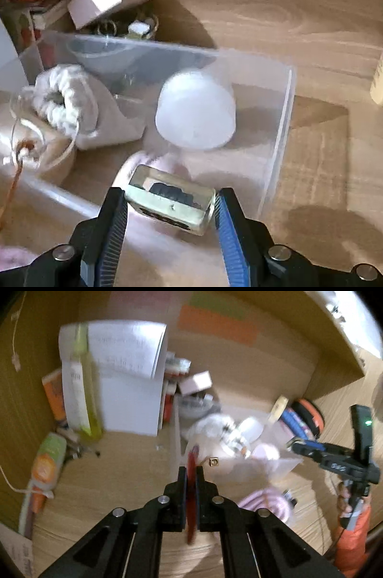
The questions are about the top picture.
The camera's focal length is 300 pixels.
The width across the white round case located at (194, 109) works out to 62 millimeters.
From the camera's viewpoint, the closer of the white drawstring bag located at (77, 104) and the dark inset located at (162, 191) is the dark inset.
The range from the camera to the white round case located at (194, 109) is 229 millimeters.
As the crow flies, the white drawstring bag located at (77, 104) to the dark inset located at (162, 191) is 123 millimeters.
